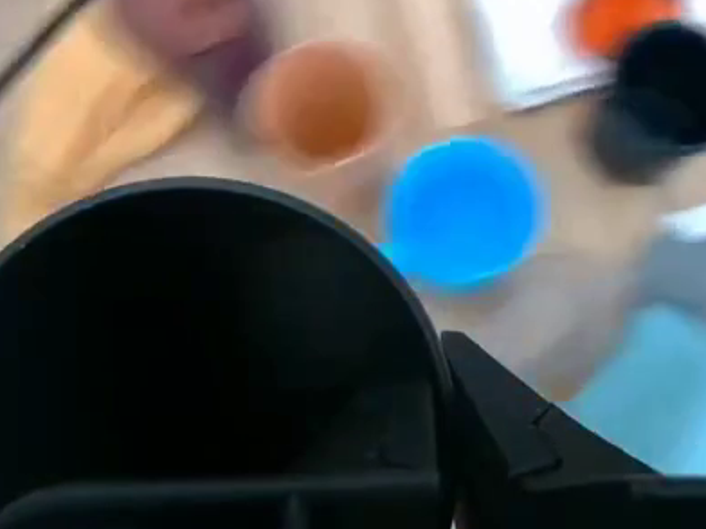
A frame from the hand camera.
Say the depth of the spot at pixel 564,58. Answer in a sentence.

Measured from the camera, the spot at pixel 564,58 is 48.7 centimeters away.

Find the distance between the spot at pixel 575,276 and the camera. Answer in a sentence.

The spot at pixel 575,276 has a depth from the camera of 42.0 centimeters.

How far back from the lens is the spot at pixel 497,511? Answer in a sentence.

In this image, the depth of the spot at pixel 497,511 is roughly 6.7 centimeters.

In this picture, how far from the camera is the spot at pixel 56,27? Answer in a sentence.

In camera coordinates, the spot at pixel 56,27 has a depth of 53.7 centimeters.

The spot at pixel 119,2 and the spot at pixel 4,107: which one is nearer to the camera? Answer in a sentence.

The nearer to the camera, of the spot at pixel 119,2 and the spot at pixel 4,107, is the spot at pixel 119,2.

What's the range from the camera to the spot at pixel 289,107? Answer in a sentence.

From the lens, the spot at pixel 289,107 is about 35.4 centimeters away.

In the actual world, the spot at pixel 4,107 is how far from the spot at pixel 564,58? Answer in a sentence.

Measured point to point, the spot at pixel 4,107 and the spot at pixel 564,58 are 50.2 centimeters apart.

